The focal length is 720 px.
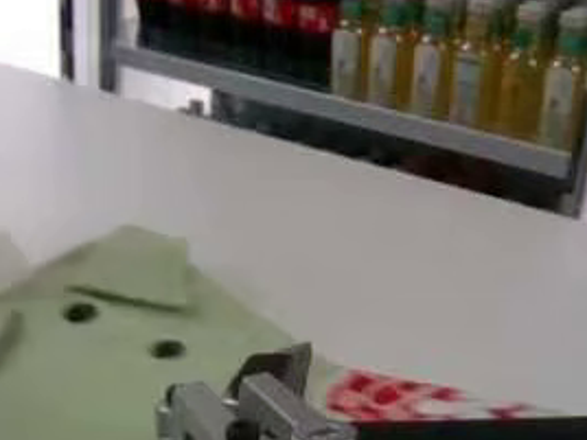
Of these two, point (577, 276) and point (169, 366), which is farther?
point (577, 276)

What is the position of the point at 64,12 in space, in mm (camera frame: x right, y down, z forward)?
(-392, -367, 1347)

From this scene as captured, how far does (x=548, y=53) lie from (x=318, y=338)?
77.8 centimetres

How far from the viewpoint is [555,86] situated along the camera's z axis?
991mm

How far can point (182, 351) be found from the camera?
0.38 meters

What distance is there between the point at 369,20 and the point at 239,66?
0.856ft

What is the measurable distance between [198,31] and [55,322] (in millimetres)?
1021

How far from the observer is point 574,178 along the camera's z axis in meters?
0.92

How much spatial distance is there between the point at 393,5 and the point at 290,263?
0.74m

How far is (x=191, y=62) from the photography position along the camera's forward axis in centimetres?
131.2

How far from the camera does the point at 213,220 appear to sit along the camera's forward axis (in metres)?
0.54

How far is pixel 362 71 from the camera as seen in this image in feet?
3.83

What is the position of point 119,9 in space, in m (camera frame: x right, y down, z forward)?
(-0.499, -0.622, 2.234)

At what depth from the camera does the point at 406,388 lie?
35.2cm

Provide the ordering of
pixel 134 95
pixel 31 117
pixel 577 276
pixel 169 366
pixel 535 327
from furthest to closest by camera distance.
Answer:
pixel 134 95 → pixel 31 117 → pixel 577 276 → pixel 535 327 → pixel 169 366

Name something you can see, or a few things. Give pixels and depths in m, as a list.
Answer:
- shirt (18, 425): 0.318 m

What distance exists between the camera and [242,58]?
4.239 ft

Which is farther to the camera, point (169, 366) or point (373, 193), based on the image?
point (373, 193)
